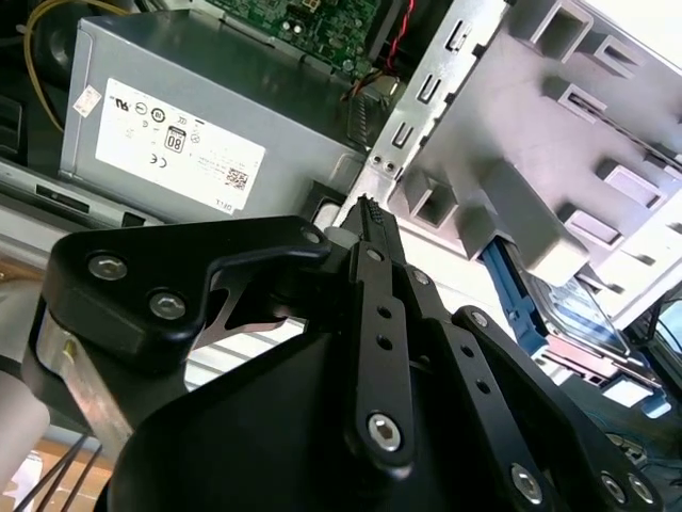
How far is pixel <476, 289> located from pixel <442, 274> in mm? Reply in plain English.
Roughly 42mm.
What's the distance to pixel <508, 30> from the camera position in mm? Reply in plain English.
307mm, roughly.
In this picture, how far from the camera is pixel <342, 294> in mm? Reply in plain English.
108mm, roughly.
Find the distance between pixel <476, 289> and the camera. Use mm. Reply in plain English.
About 439mm.
